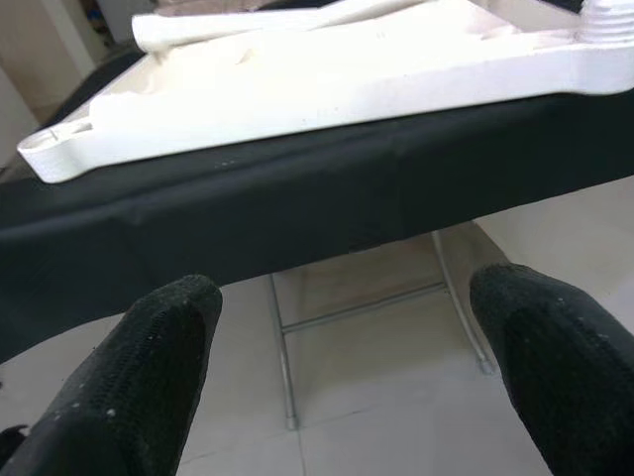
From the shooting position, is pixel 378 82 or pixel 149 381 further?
pixel 378 82

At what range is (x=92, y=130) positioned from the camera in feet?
1.166

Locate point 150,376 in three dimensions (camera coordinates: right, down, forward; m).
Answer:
(-0.027, 0.022, 0.065)

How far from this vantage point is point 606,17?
295 mm

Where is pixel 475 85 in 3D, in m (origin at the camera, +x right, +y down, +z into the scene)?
(0.126, -0.124, 0.325)

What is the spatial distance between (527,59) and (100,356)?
1.160 feet

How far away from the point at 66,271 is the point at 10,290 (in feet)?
0.166

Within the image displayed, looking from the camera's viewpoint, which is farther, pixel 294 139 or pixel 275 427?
pixel 275 427

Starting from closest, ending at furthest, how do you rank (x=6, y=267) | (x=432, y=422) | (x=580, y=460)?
(x=580, y=460)
(x=6, y=267)
(x=432, y=422)

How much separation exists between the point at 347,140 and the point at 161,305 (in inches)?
11.14

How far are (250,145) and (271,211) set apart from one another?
67 mm

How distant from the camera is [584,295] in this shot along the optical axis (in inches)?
2.91

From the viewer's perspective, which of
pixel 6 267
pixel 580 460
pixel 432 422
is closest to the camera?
pixel 580 460

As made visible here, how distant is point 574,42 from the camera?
320mm

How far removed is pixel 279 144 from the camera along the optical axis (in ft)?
1.139

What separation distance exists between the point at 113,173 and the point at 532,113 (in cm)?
36.1

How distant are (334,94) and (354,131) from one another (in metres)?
0.035

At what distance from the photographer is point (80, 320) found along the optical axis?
0.362 meters

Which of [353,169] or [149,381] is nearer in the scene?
[149,381]

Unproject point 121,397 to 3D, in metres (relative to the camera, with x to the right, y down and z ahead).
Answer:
(-0.029, 0.024, 0.060)

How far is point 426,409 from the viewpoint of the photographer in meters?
0.879

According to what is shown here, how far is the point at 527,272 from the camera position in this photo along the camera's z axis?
0.087 m

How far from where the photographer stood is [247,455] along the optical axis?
85.6cm
